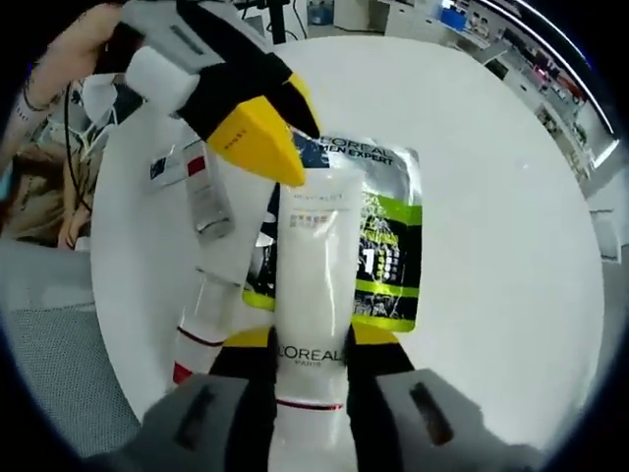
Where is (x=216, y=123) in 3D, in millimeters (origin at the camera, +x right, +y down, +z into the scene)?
(-36, -42, 64)

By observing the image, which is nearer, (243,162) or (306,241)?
(243,162)

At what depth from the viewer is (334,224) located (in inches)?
4.64

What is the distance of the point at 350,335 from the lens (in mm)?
96

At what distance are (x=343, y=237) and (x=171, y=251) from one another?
5.32 inches

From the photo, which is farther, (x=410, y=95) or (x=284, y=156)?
(x=410, y=95)

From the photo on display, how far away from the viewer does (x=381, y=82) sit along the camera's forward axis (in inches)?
8.55

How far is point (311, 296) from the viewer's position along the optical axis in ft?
0.339

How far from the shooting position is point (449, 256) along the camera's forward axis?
0.451 ft

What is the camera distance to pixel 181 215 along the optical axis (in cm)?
15.1

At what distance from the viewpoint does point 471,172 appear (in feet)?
0.547

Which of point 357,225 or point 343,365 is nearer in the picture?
point 343,365

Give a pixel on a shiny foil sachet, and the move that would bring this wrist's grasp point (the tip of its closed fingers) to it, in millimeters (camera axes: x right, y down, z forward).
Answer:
(378, 236), offset (35, -54, 13)

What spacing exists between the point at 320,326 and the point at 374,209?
9.2 cm

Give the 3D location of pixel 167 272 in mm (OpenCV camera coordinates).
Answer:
(-116, 30, 134)

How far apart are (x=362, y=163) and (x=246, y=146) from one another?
113 mm

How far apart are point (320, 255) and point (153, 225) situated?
0.508 feet

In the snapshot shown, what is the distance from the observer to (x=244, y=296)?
12.9 cm
